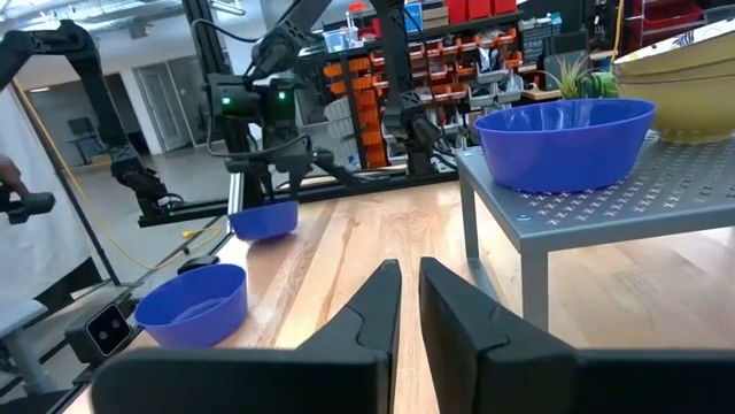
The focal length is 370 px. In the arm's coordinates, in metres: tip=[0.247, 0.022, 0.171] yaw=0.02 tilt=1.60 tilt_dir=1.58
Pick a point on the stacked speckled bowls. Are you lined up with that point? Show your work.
Stacked speckled bowls: at (689, 98)
Where the gripper would land if it went straight down: below the picture
Error right in the picture: about 0.229 m
Error up in the picture: about 0.182 m
Picture right, in the arm's axes = (cos(yaw), sin(yaw)) = (cos(0.02), sin(0.02)) = (1.000, 0.020)
Picture up, in the arm's axes = (-sin(yaw), cos(yaw)) = (-0.020, 1.000)
Move = error right * picture right + error up * picture up = 0.229 * (1.000, 0.020) + 0.182 * (-0.020, 1.000) = (0.225, 0.187) m
Goal = tip + move = (0.247, 0.022) + (0.225, 0.187) = (0.472, 0.209) m
Length of the move = sqrt(0.225^2 + 0.187^2) = 0.293 m
Lined up (within 0.02 m)? 0.293 >= 0.02, so no
